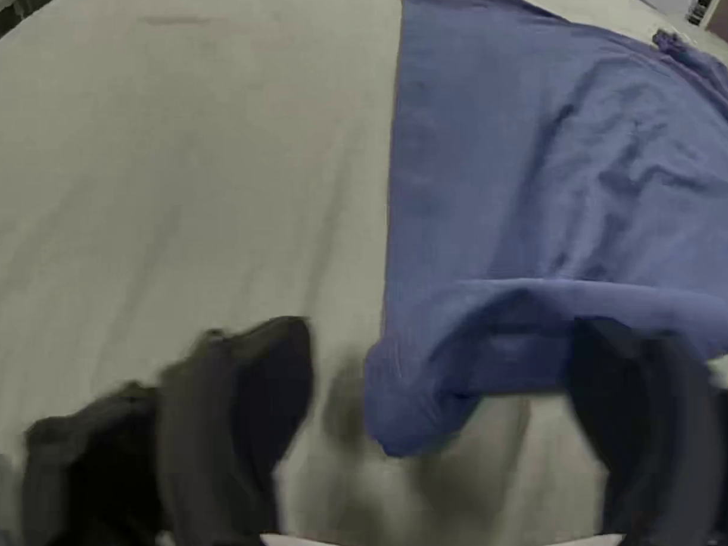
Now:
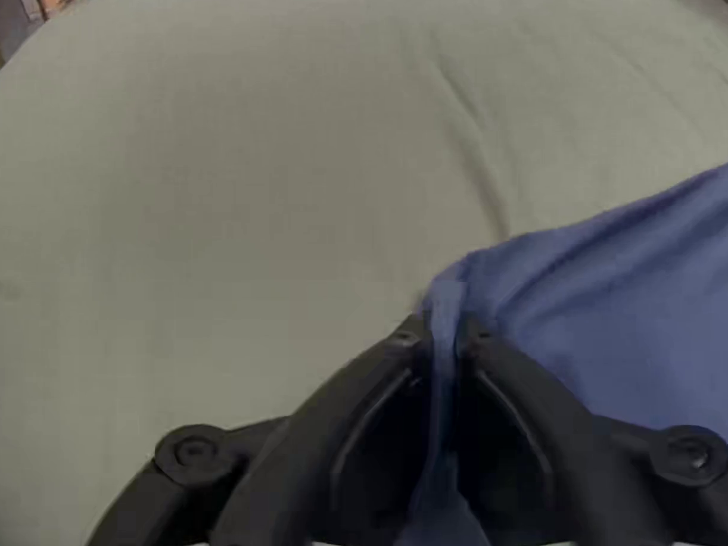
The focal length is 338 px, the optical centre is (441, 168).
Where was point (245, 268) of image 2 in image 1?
[376, 31]
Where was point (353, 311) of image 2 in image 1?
[422, 48]
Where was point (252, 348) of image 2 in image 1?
[374, 47]
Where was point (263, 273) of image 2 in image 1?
[384, 33]
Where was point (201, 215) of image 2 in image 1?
[355, 16]
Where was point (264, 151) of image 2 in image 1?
[388, 7]
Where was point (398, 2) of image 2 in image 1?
out of view
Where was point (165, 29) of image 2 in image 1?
out of view
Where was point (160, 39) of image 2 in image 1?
out of view
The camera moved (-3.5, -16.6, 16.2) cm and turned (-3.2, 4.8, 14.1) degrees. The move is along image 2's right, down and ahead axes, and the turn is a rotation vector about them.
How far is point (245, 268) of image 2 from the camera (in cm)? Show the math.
Same point in image 1: (376, 31)
Lens distortion: too large to triangulate
Depth ≈ 12.3 cm
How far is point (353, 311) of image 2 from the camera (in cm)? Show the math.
Same point in image 1: (422, 48)
Lens distortion: too large to triangulate
Depth ≈ 11.8 cm
